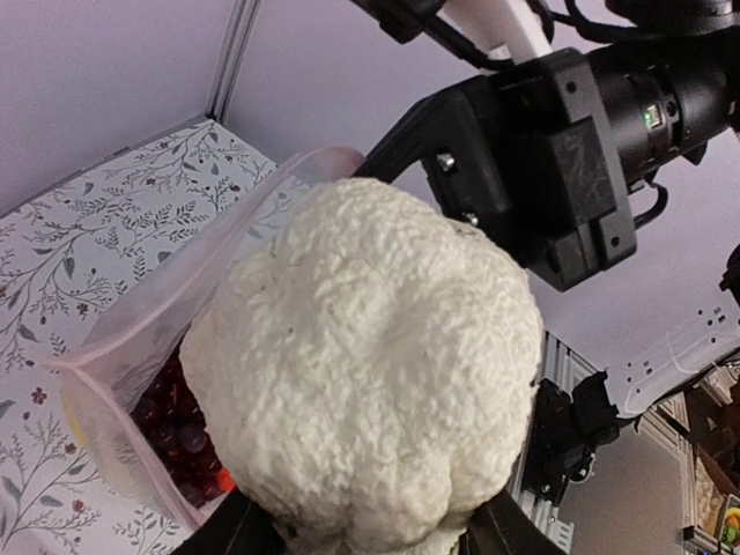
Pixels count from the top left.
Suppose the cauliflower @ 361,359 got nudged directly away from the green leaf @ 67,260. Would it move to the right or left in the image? right
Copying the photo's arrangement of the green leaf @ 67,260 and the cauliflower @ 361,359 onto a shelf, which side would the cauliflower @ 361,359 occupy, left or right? right
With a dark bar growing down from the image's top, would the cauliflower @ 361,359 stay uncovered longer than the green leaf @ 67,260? yes
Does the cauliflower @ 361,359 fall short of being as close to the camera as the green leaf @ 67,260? no
